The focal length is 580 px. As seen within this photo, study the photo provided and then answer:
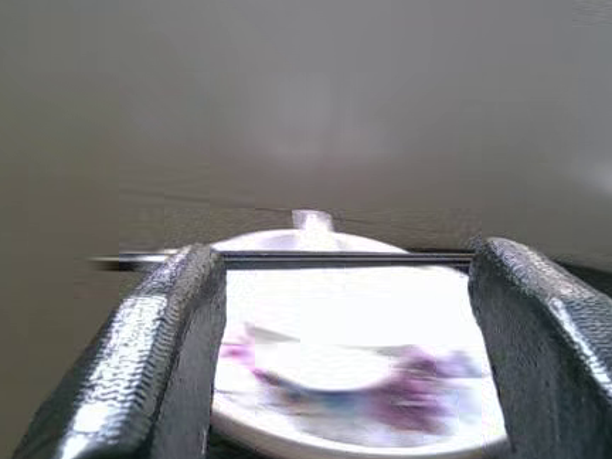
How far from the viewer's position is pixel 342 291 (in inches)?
14.03

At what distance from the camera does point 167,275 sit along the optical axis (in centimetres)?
8.3

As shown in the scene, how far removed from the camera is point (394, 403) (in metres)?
0.295

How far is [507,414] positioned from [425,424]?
8.12 inches

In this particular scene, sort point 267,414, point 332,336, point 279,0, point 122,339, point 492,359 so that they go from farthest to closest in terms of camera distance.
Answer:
1. point 279,0
2. point 332,336
3. point 267,414
4. point 492,359
5. point 122,339

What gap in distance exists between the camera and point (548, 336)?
0.071 meters

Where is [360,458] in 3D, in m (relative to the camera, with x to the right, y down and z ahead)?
(0.023, 0.098, 0.245)

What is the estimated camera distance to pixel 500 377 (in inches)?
3.52

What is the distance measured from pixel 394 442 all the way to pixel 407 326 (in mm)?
92

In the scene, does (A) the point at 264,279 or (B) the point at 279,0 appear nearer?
(A) the point at 264,279

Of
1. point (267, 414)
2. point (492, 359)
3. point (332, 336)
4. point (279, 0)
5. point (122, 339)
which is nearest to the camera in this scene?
point (122, 339)

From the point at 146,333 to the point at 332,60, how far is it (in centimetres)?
47.8

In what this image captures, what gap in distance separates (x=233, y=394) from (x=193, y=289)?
222 millimetres

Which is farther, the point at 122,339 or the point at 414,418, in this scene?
the point at 414,418

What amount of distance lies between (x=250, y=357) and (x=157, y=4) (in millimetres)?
329

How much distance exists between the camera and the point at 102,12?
490 millimetres

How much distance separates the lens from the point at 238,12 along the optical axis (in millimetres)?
496

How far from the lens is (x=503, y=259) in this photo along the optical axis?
0.295 ft

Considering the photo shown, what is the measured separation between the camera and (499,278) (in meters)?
0.090

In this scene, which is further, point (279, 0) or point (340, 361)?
point (279, 0)

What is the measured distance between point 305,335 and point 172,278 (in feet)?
0.818

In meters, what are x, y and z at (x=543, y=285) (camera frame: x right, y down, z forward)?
(0.032, 0.008, 0.078)

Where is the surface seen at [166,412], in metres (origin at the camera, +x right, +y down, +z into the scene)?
(-0.015, 0.020, 0.063)
